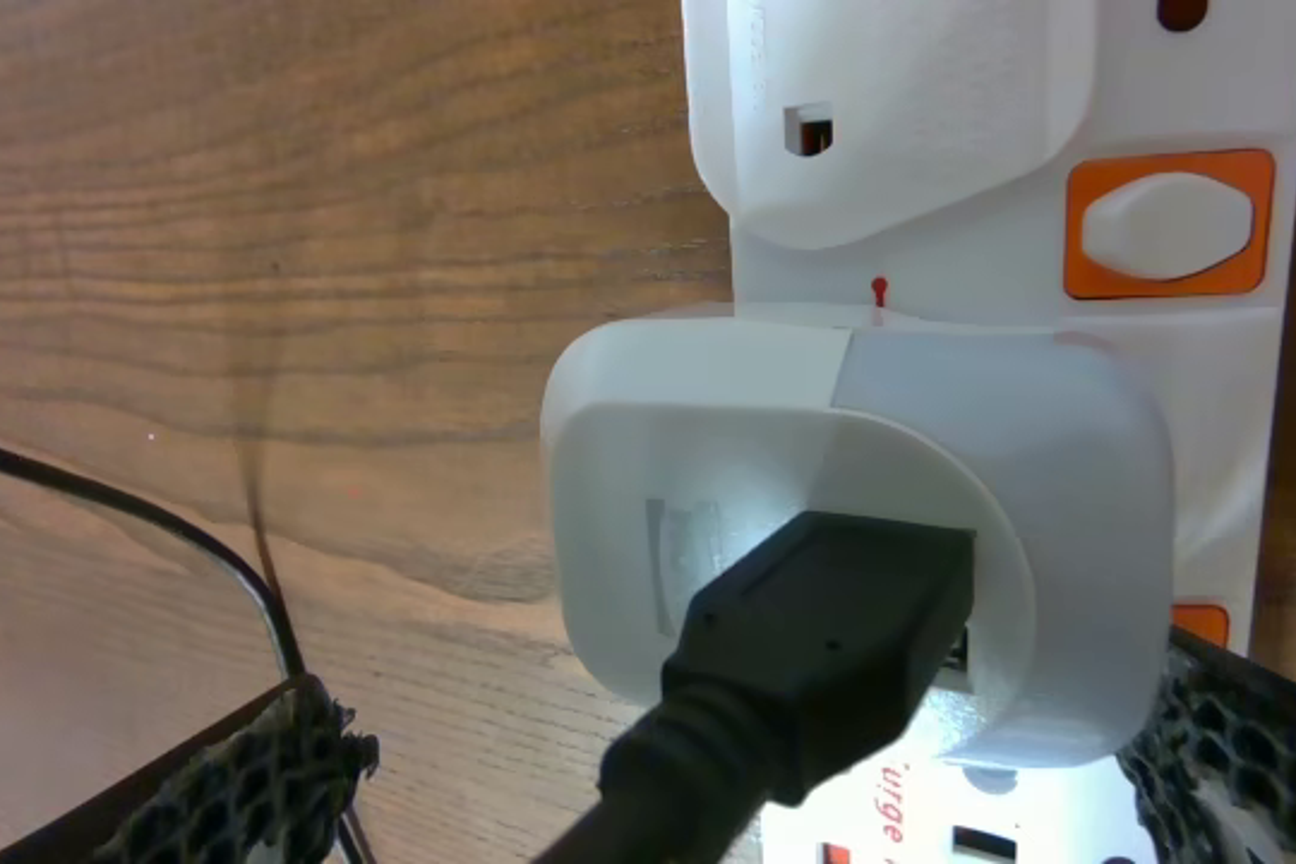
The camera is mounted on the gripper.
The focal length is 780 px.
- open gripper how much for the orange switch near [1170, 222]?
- 21 mm
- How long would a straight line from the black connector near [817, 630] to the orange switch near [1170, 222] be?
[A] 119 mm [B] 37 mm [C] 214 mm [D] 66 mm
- [D] 66 mm
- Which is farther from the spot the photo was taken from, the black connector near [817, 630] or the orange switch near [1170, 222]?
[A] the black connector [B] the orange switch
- [B] the orange switch
